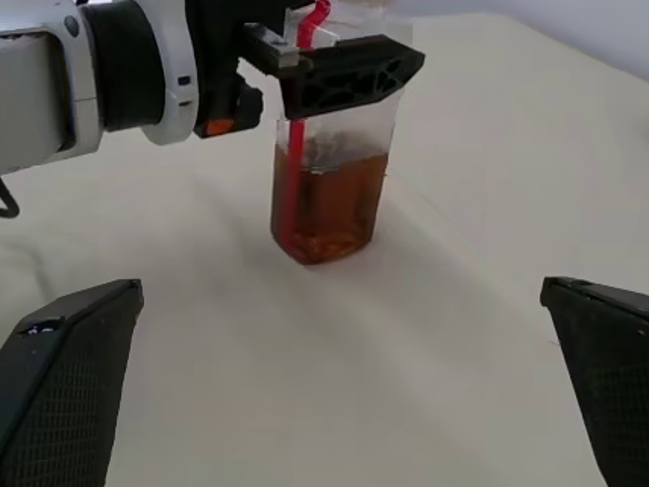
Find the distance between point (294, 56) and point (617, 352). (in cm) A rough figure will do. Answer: about 16 cm
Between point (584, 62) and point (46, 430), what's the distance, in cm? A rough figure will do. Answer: about 72 cm
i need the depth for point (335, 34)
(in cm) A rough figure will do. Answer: about 24 cm
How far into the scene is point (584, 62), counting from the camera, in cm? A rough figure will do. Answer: about 68 cm
